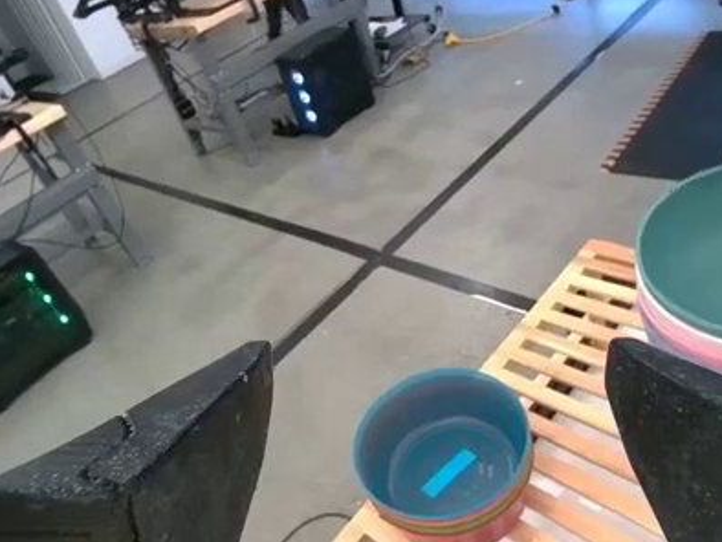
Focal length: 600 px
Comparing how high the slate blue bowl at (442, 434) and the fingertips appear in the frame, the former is lower.
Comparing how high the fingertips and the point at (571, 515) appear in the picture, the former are higher.
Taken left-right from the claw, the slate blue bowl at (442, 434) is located 32 mm right.
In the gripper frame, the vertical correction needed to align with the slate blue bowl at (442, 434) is 218 mm down.
